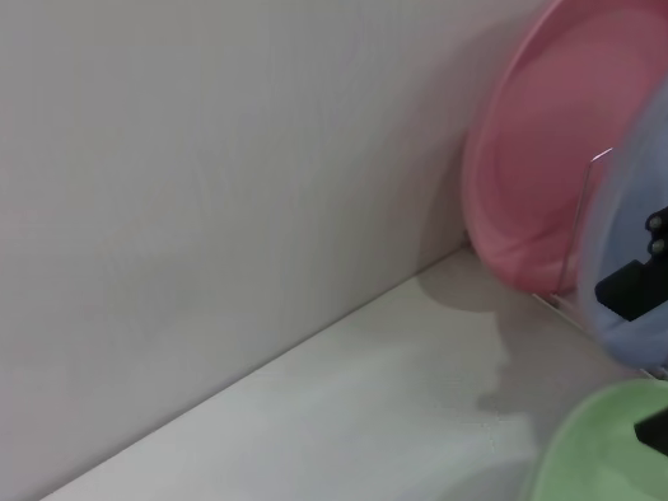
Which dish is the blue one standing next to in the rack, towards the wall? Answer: The blue dish is next to the pink one.
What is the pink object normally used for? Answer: It is normally used for serving or holding food.
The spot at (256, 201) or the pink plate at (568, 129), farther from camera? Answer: The pink plate at (568, 129)
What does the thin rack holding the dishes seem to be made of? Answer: Metal wire
